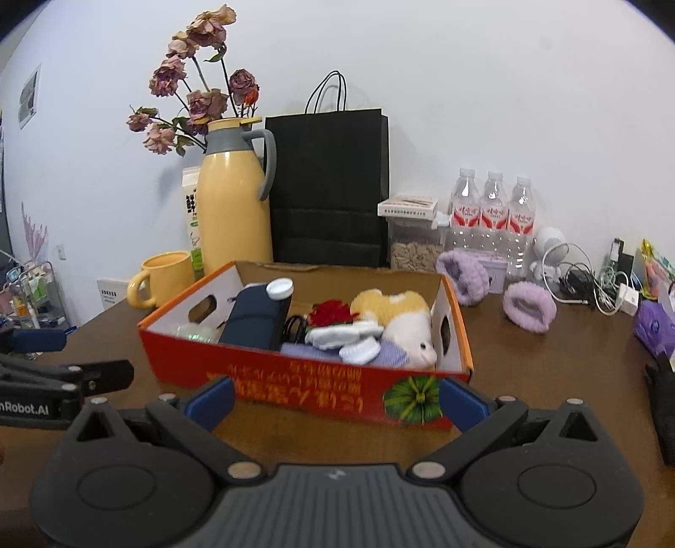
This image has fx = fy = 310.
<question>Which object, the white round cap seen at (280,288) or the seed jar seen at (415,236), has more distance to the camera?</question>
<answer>the seed jar</answer>
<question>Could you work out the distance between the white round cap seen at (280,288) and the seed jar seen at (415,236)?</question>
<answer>12.4 inches</answer>
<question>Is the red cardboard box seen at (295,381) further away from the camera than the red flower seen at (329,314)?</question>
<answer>no</answer>
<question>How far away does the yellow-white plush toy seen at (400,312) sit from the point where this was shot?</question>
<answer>14.1 inches</answer>
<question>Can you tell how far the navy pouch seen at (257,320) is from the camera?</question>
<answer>12.7 inches</answer>
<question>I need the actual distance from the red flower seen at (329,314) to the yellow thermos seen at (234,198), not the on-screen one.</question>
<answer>11.6 inches</answer>
